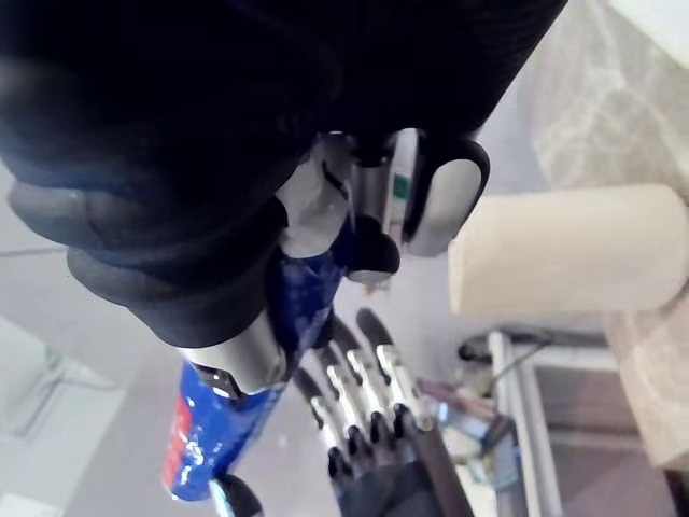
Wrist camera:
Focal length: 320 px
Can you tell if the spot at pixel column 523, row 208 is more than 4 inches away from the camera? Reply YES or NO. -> YES
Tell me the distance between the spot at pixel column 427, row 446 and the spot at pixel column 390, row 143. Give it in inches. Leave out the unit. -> 7.0
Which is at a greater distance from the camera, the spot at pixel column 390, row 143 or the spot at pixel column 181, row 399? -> spot at pixel column 181, row 399
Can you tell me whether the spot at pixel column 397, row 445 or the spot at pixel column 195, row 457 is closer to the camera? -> spot at pixel column 195, row 457
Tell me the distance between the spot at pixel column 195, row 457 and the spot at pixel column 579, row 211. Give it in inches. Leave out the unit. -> 10.9
